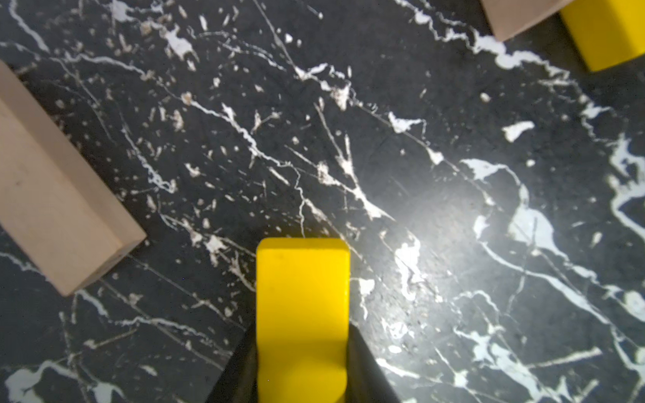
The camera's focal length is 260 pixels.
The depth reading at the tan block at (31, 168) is 2.8 inches.
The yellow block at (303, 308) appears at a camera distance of 3.1 inches.
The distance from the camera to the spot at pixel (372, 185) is 3.7 inches.
